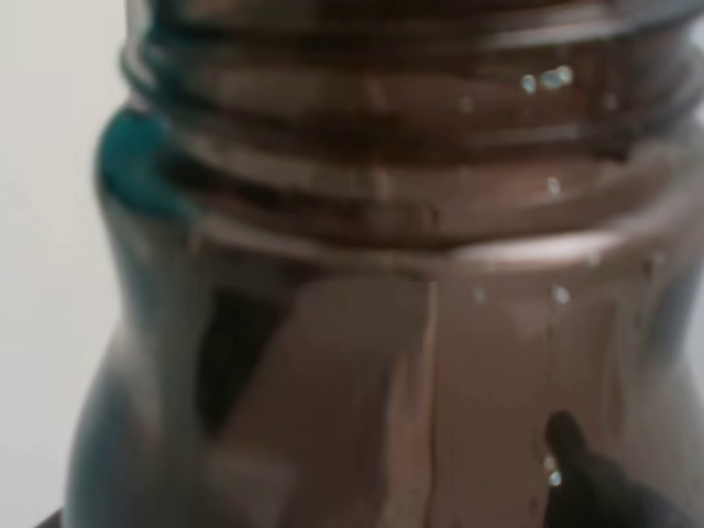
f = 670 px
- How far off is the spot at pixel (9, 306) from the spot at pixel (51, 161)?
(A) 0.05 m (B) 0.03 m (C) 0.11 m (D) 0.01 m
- (A) 0.05 m
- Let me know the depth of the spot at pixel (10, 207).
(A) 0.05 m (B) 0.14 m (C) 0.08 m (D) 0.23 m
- (D) 0.23 m
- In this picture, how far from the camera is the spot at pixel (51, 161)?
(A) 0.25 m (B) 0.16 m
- (A) 0.25 m
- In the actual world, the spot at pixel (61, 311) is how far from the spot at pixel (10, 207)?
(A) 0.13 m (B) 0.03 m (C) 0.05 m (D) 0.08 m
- (C) 0.05 m
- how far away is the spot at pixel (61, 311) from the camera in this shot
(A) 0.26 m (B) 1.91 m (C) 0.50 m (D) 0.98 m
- (A) 0.26 m
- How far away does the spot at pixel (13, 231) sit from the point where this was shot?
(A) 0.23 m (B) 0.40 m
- (A) 0.23 m
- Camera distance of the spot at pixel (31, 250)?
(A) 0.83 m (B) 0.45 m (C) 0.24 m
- (C) 0.24 m
